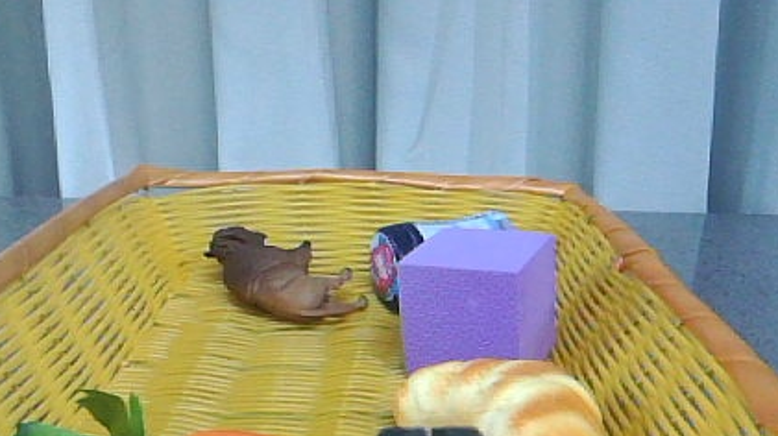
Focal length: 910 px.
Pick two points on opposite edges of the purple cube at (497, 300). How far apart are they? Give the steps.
Real span ≈ 7.7 cm
Opposite edges: (400, 300), (555, 300)
Span in the image = 555 - 400 = 155 px
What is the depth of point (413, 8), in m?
0.671
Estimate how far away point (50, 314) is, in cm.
37.6
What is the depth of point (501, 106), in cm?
70.0
